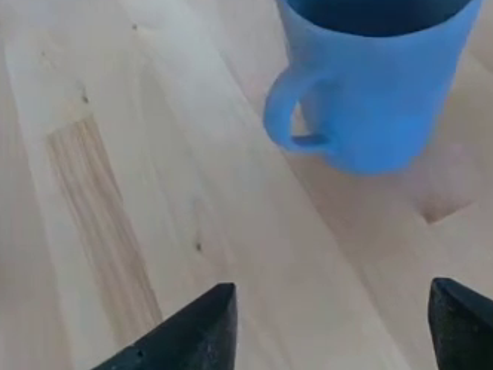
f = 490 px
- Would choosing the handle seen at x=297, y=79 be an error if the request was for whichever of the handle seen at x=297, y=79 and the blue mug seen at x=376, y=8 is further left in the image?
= no
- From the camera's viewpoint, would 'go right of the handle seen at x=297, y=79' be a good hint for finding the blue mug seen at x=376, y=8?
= yes
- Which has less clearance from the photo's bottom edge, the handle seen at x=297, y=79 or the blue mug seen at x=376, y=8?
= the handle
